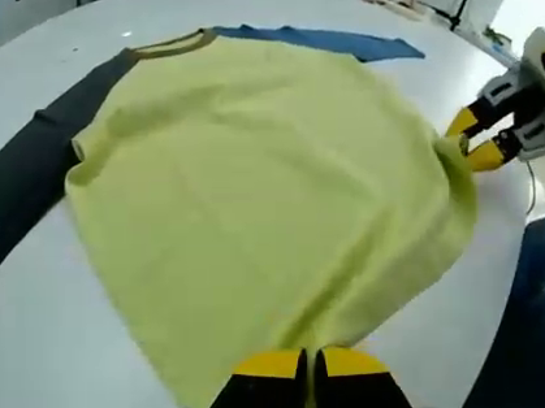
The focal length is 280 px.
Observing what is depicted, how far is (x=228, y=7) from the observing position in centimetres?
46.7

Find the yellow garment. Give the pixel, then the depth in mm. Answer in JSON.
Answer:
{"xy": [271, 185], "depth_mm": 175}

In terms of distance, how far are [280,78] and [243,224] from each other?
17.8 cm

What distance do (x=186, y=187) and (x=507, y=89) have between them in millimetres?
278

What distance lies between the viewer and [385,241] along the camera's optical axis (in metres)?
0.16

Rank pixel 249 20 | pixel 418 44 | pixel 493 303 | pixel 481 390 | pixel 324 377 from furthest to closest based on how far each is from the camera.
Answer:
1. pixel 418 44
2. pixel 249 20
3. pixel 493 303
4. pixel 481 390
5. pixel 324 377

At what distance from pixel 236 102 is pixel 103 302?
18.2 centimetres

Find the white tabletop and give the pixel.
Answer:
[50, 393]

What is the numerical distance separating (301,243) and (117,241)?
0.342 ft

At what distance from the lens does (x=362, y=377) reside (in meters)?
0.07

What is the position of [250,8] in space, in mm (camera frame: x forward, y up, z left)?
(473, 410, 58)

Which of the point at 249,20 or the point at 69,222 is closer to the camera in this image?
the point at 69,222

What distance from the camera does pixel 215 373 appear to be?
105 millimetres

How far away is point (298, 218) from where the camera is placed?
16.2 cm

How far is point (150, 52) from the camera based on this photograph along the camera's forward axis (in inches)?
10.79

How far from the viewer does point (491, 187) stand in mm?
222

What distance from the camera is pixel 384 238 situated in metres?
0.16

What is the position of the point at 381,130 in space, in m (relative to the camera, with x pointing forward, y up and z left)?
(0.236, 0.070, -0.100)

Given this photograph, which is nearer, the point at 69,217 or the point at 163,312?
the point at 163,312

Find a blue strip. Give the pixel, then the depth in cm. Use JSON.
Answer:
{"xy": [323, 42], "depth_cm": 37.5}
